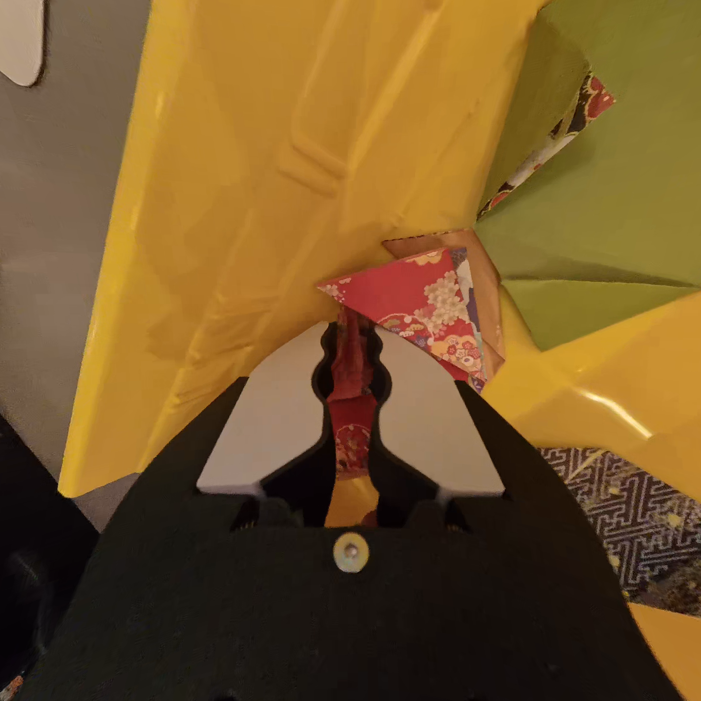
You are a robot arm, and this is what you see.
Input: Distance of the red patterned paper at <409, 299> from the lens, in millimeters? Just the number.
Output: 108
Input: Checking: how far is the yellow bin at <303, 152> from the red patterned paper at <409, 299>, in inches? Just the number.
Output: 2.3
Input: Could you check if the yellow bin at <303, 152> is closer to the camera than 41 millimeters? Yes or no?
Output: no
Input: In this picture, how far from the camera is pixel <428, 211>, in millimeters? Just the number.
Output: 124
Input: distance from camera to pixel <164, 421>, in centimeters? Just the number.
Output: 10.6
